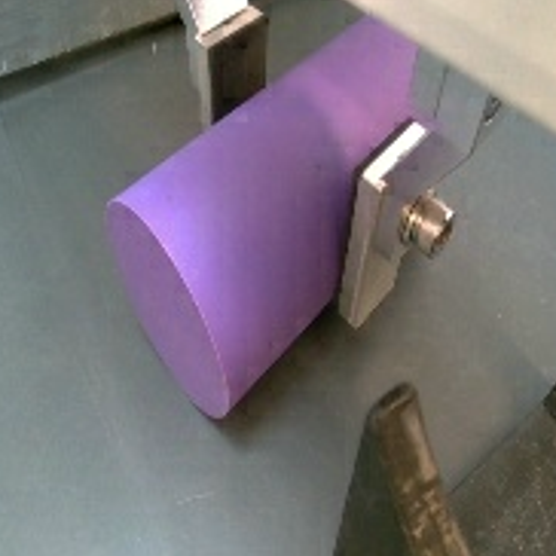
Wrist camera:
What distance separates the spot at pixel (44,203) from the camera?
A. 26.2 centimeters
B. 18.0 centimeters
B
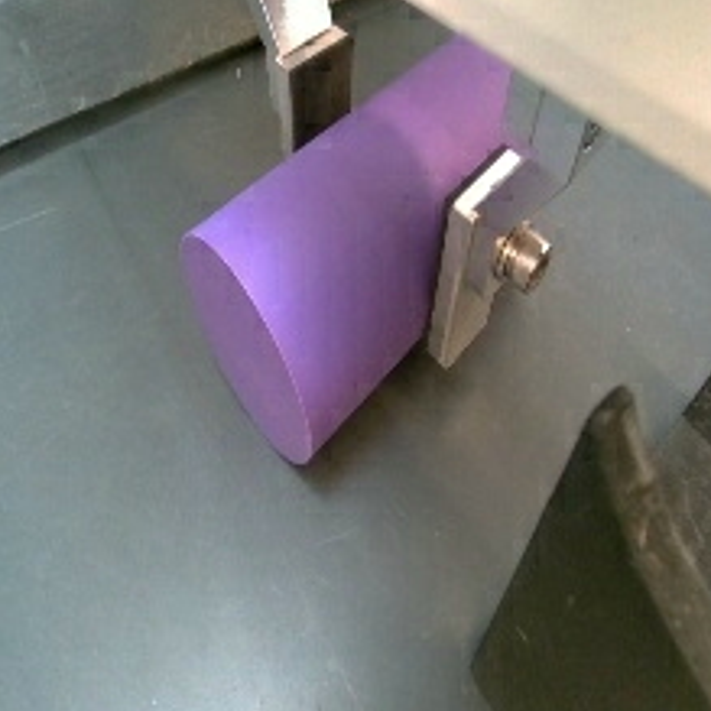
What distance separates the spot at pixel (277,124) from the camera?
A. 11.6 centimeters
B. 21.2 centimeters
B
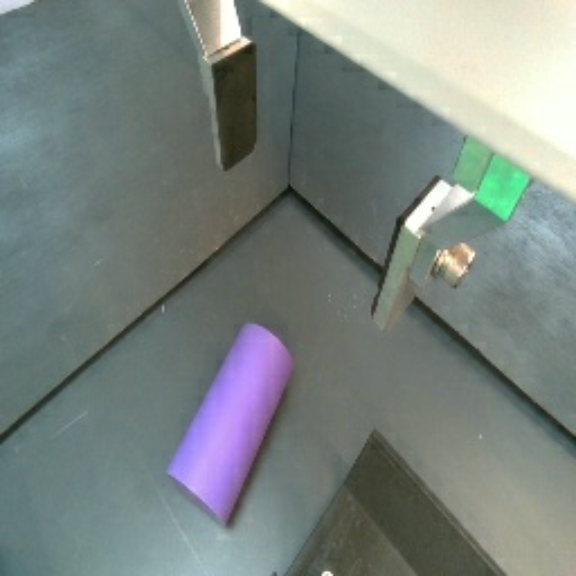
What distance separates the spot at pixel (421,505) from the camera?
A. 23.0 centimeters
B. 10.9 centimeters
A
